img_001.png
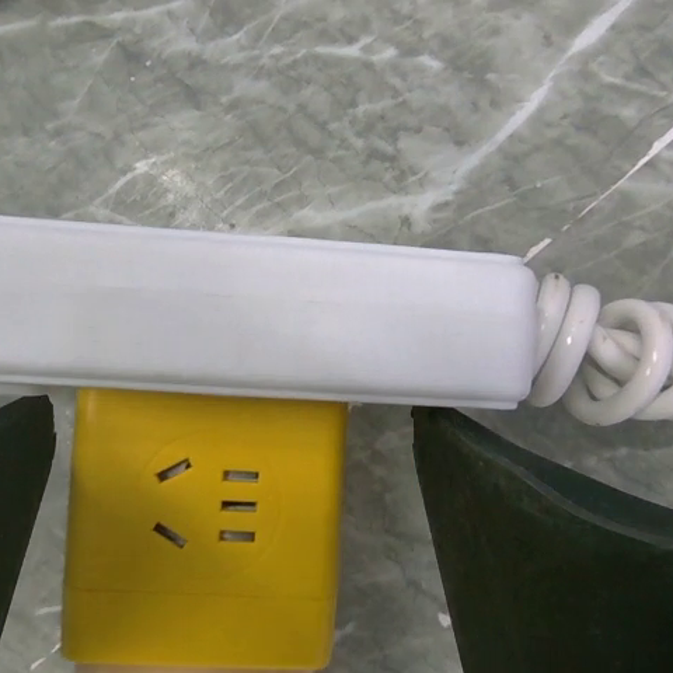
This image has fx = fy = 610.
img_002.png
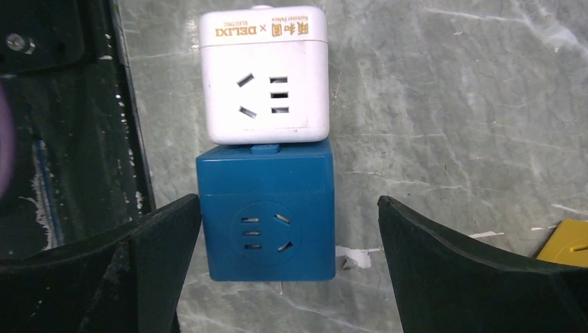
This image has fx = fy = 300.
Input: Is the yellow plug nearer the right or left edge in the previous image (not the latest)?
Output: Left.
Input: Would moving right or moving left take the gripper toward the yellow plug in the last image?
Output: Right.
